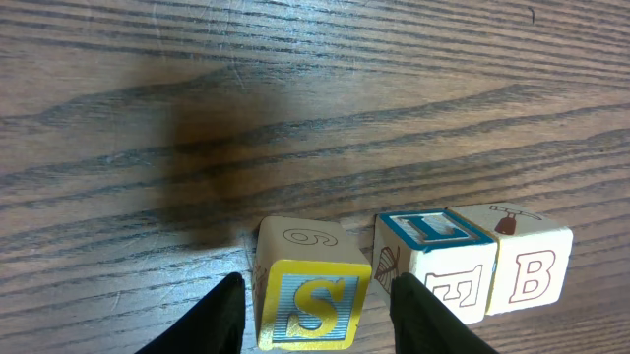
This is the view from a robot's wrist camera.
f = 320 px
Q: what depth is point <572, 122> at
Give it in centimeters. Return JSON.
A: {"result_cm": 13.2}
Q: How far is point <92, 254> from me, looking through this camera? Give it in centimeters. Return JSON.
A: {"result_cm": 10.1}
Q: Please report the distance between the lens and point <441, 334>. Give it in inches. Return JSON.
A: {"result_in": 2.4}
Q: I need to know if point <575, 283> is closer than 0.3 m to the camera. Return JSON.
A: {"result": true}
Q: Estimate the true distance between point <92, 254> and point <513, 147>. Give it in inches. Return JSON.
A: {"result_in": 6.2}
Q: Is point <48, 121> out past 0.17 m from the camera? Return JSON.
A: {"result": false}
